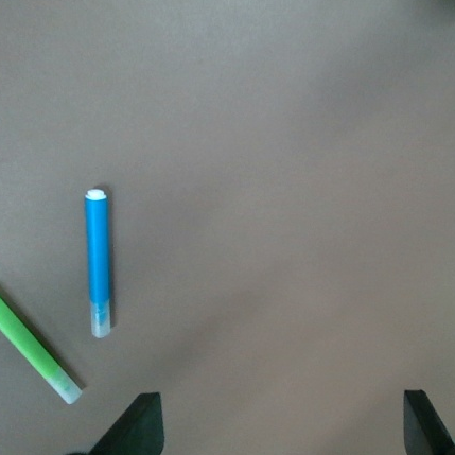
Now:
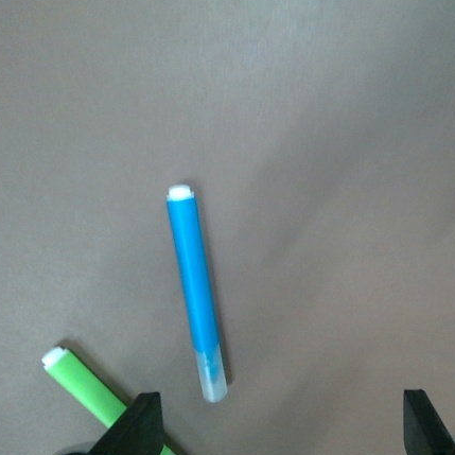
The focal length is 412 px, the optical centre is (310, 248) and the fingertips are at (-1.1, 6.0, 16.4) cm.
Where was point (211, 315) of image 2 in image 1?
[107, 280]
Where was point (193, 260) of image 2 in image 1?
[99, 241]
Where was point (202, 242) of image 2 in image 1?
[107, 229]
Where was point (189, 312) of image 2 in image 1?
[90, 275]
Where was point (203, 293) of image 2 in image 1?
[102, 263]
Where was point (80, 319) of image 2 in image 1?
[3, 267]
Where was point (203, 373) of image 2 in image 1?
[93, 317]
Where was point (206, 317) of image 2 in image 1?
[102, 281]
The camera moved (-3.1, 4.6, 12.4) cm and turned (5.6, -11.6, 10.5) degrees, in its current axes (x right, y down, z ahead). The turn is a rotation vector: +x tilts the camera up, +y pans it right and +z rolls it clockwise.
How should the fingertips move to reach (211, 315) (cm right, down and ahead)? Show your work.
In image 1: (107, 280)
Lens distortion: small
Without the rotation = (107, 280) rotated by (-5.6, 11.6, -10.5) degrees = (212, 344)
Shift in y = 344 - 315 = 29 px
Pixels from centre = 344 - 248 = 96 px
Depth = (focal length * move down - pixels from centre * move ahead) / shift = (412 * 4.6 - 96 * 12.4) / 29 = (1895.2 - 1190.4) / 29 = 704.8 / 29 = 24.3 cm
Right of the camera = (x - centre x) * depth / focal length = (211 - 310) * 24.3 / 412 = -5.8 cm
Down from the camera = (y - centre y) * depth / focal length = (315 - 248) * 24.3 / 412 = 4.0 cm
Offset = (right, down, depth) - fingertips = (-5.8, 4.0, 24.3) - (-1.1, 6.0, 16.4) = (-4.7, -2.0, 7.9) cm
Between the fingers? no
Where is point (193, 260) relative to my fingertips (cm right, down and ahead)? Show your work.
In image 1: (99, 241)
Lens distortion: small
Without the rotation = (99, 241) rotated by (-5.6, 11.6, -10.5) degrees = (200, 309)
Shift in y = 309 - 260 = 49 px
Pixels from centre = 309 - 248 = 61 px
Depth = (focal length * move down - pixels from centre * move ahead) / shift = (412 * 4.6 - 61 * 12.4) / 49 = (1895.2 - 756.4) / 49 = 1138.8 / 49 = 23.2 cm
Right of the camera = (x - centre x) * depth / focal length = (193 - 310) * 23.2 / 412 = -6.6 cm
Down from the camera = (y - centre y) * depth / focal length = (260 - 248) * 23.2 / 412 = 0.7 cm
Offset = (right, down, depth) - fingertips = (-6.6, 0.7, 23.2) - (-1.1, 6.0, 16.4) = (-5.5, -5.3, 6.8) cm
Between the fingers? no
